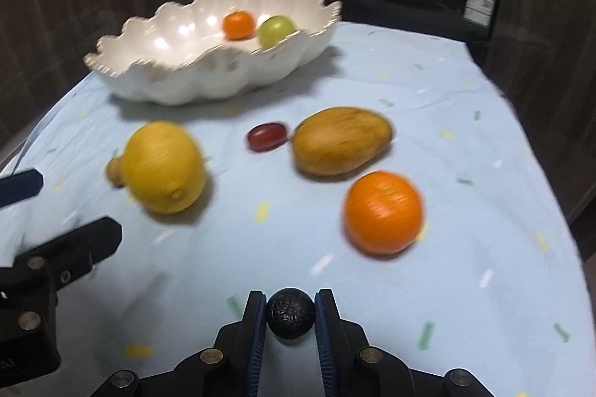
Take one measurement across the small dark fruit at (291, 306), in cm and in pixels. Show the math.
Real size ≈ 2.1 cm
Edges: (291, 287), (291, 340)
Size in pixels = 340 - 287 = 53 px
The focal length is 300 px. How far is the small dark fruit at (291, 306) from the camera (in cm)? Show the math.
Depth = focal length * real size / size in pixels = 300 * 2.1 / 53 = 11.9 cm
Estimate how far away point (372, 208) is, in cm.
14.2
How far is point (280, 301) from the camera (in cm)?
11.6
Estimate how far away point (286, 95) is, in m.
0.259
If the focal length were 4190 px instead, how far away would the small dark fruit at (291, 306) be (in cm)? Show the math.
Depth = focal length * real size / size in pixels = 4190 * 2.1 / 53 = 166.0 cm
